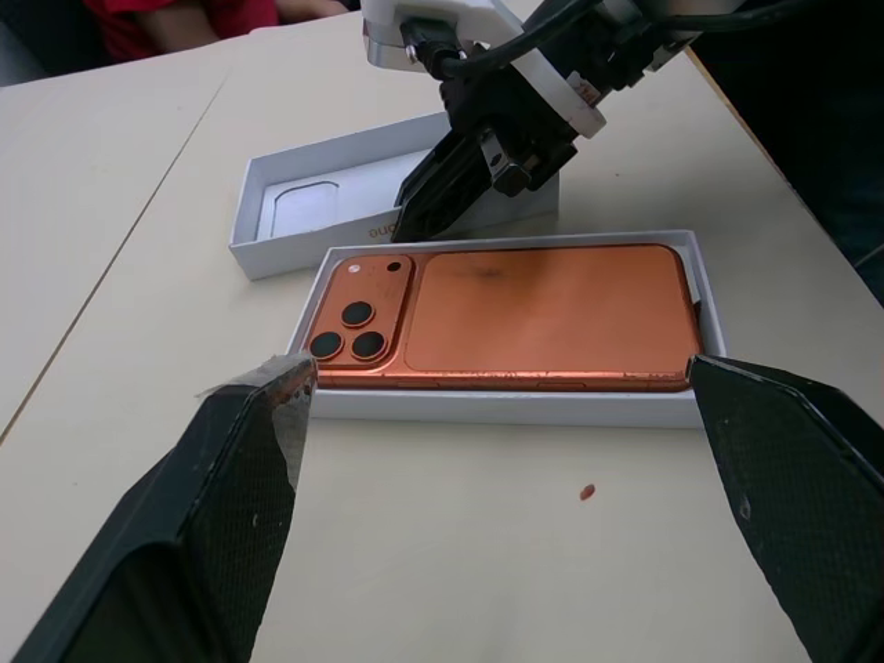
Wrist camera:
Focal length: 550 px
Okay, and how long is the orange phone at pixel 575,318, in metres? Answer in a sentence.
It's 0.155 metres long.
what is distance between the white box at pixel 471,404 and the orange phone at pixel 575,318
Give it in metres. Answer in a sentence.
That's roughly 0.052 metres.
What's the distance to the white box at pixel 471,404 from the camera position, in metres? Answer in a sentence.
I'd estimate 0.203 metres.
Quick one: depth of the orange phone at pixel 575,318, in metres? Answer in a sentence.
It's about 0.210 metres away.
